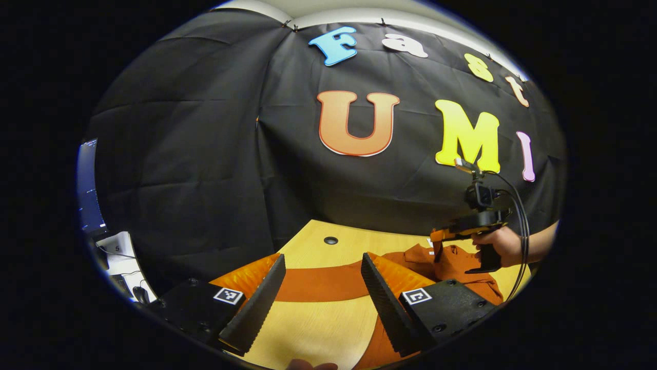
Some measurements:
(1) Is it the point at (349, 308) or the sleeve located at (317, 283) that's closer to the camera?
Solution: Going with the point at (349, 308).
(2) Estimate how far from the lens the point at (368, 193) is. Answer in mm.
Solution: Looks like 643 mm.
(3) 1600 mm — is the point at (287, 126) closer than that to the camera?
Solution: yes
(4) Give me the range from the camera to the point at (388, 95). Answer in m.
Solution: I'd say 0.536 m.
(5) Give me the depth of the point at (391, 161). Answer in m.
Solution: 0.583 m, roughly.
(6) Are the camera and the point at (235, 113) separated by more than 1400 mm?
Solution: no
